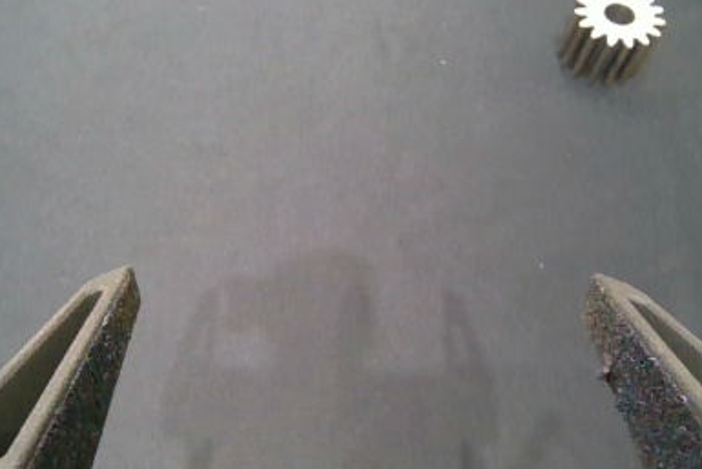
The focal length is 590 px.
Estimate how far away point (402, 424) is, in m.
0.235
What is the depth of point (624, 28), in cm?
28.0
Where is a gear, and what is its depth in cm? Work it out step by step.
Location: (613, 26)
Edge pixels: (573, 17), (650, 49)
Size in the image = √((650 - 573)² + (49 - 17)²) = 83 px
True size ≈ 3.9 cm
Depth = focal length × true size / size in the image = 590 × 3.9 / 83 = 27.7 cm
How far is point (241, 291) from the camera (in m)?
0.258
